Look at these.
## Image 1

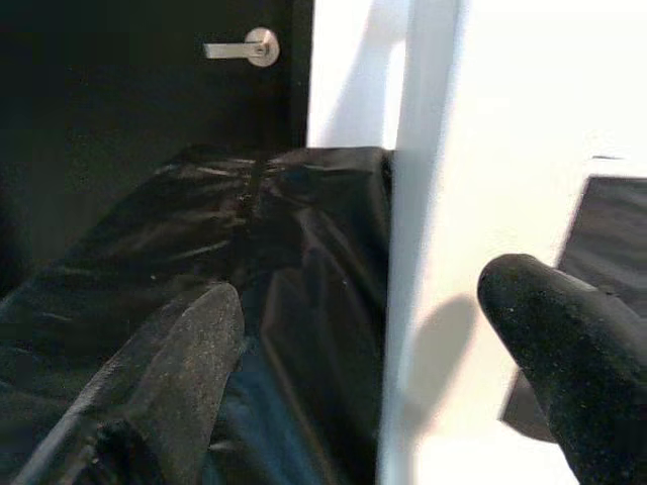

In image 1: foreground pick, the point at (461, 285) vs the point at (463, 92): point at (463, 92)
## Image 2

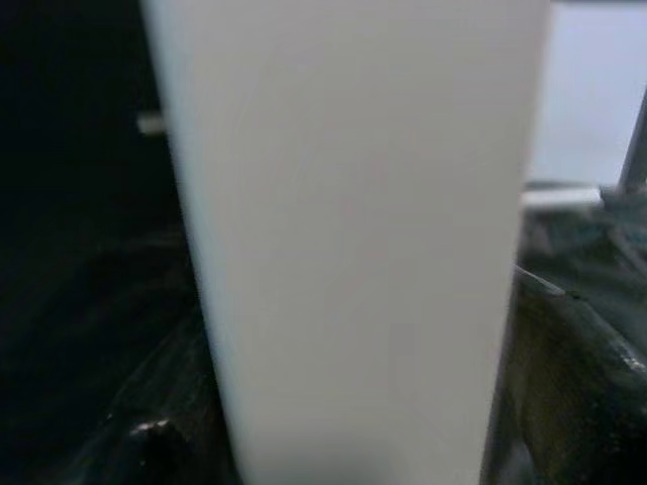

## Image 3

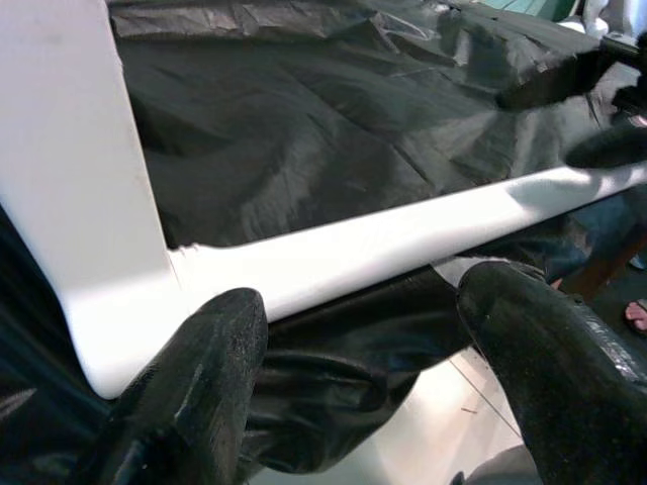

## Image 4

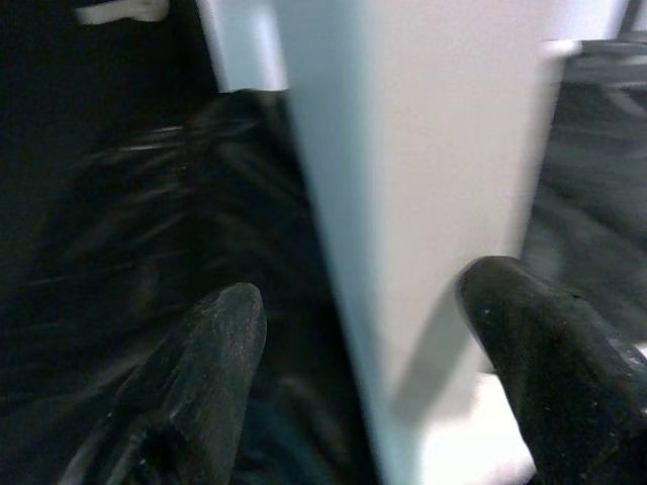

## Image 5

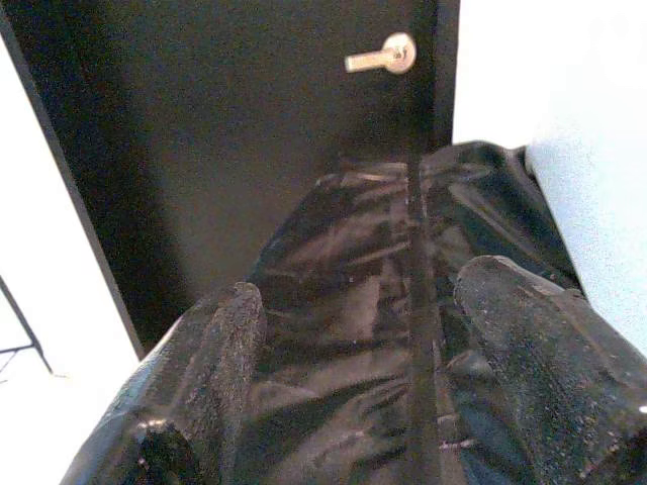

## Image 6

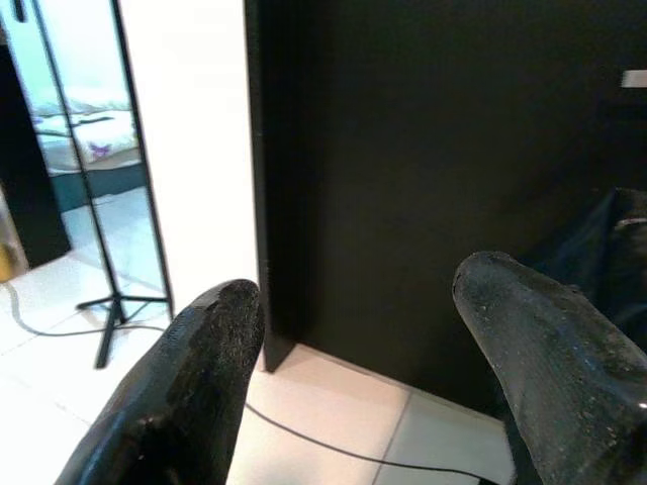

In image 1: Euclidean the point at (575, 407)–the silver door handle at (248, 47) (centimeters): 74.6
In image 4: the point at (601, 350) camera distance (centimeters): 6.2
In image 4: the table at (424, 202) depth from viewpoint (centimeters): 9.6
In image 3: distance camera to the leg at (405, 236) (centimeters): 26.7
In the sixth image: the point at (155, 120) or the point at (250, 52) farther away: point at (155, 120)
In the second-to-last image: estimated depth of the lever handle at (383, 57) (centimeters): 74.0
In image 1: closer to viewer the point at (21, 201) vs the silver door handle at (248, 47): silver door handle at (248, 47)
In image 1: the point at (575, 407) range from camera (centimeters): 7.0
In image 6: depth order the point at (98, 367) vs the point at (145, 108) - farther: point at (98, 367)
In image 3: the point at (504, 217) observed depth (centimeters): 30.5
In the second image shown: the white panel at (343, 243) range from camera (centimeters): 5.6
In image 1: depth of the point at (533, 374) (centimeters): 8.3
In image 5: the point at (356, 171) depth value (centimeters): 52.3
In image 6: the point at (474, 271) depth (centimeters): 9.6
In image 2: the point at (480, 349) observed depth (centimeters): 6.3
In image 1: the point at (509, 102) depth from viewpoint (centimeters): 9.9
